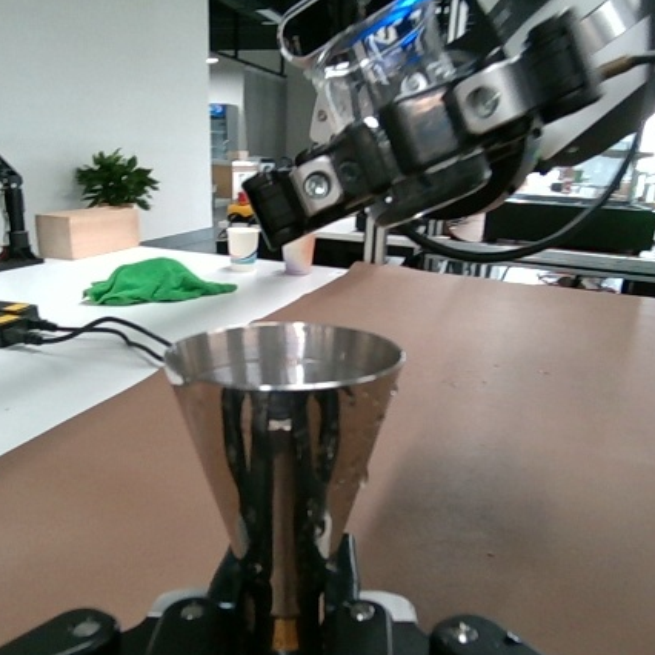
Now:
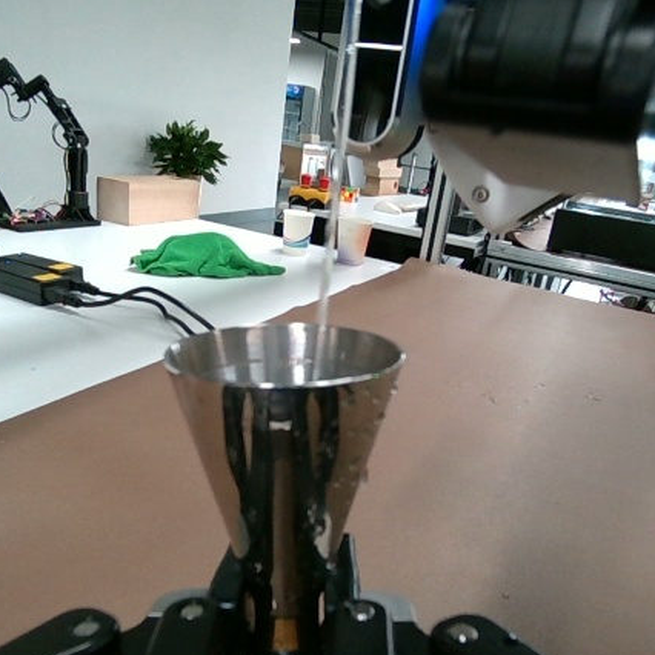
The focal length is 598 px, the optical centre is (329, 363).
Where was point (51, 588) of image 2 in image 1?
[73, 605]
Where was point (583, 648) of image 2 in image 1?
[564, 588]
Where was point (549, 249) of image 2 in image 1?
[485, 240]
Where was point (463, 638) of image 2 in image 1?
on the gripper
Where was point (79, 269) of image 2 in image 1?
[34, 308]
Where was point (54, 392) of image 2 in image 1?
[34, 429]
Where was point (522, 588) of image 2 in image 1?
[503, 545]
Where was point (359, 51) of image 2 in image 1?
moved
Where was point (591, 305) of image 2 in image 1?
[530, 288]
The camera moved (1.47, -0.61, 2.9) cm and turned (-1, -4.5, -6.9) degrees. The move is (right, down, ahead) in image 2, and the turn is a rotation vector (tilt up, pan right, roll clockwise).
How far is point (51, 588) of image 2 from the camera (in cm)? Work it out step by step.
In image 1: (73, 605)
Lens distortion: small
Corrected for the turn = (73, 605) rotated by (1, 4.5, 6.9) degrees = (103, 557)
Shift in x = 103 - 51 = 52 px
Pixels from centre = 103 - 329 = -226 px
Depth = (focal length * move right - pixels from centre * move ahead) / shift = (598 * 1.47 - (-226) * 2.9) / 52 = (879.06 - (-655.4)) / 52 = 1534.46 / 52 = 29.5 cm
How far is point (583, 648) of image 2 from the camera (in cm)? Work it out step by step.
In image 1: (564, 588)
Lens distortion: small
Corrected for the turn = (564, 588) rotated by (1, 4.5, 6.9) degrees = (589, 613)
Shift in y = 613 - 648 = -35 px
Pixels from centre = 613 - 363 = 250 px
Depth = (focal length * move down - pixels from centre * move ahead) / shift = (598 * (-0.61) - 250 * 2.9) / (-35) = (-364.78 - 725) / (-35) = -1089.78 / (-35) = 31.1 cm
